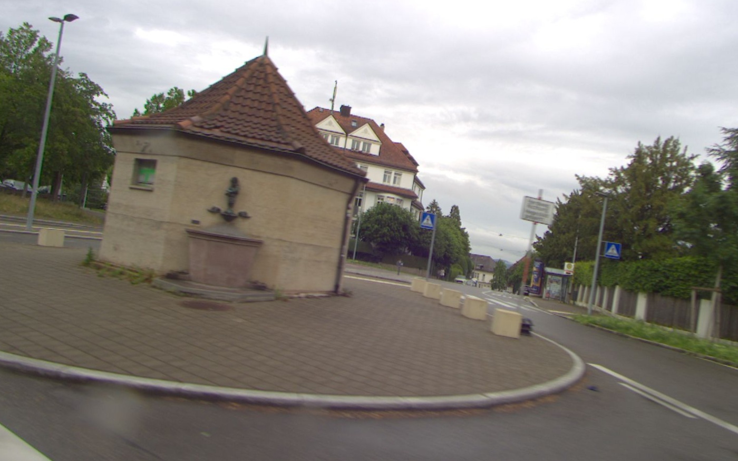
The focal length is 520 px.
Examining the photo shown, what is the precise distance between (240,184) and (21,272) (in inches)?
147

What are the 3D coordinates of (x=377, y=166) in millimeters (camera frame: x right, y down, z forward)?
(1135, -7311, 62445)

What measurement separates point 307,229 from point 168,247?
2481 mm

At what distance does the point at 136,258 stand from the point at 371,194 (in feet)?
173

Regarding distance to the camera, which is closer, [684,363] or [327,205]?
[327,205]

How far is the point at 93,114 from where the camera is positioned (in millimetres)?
35665

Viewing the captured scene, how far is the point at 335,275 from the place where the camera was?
11.1 metres

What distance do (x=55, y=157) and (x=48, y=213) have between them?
4211 millimetres

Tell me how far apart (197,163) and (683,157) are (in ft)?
76.0

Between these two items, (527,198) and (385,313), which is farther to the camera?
(527,198)

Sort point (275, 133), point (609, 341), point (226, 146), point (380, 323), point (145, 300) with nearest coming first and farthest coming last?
1. point (145, 300)
2. point (380, 323)
3. point (226, 146)
4. point (275, 133)
5. point (609, 341)

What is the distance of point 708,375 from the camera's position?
997 centimetres

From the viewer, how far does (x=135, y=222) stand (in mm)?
10024

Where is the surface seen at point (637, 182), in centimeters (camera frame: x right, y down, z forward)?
(1289, -224, 2410)

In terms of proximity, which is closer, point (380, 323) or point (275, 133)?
point (380, 323)

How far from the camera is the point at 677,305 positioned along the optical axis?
20.6m

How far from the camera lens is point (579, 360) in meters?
8.46

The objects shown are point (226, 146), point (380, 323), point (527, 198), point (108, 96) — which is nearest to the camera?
point (380, 323)

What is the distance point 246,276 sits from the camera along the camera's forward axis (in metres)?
9.30

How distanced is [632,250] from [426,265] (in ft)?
124

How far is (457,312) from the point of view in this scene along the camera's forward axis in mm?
12777

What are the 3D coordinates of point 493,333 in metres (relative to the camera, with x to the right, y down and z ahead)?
(2.37, 1.90, 9.72)

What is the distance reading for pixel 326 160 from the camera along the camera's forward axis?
10.3 metres
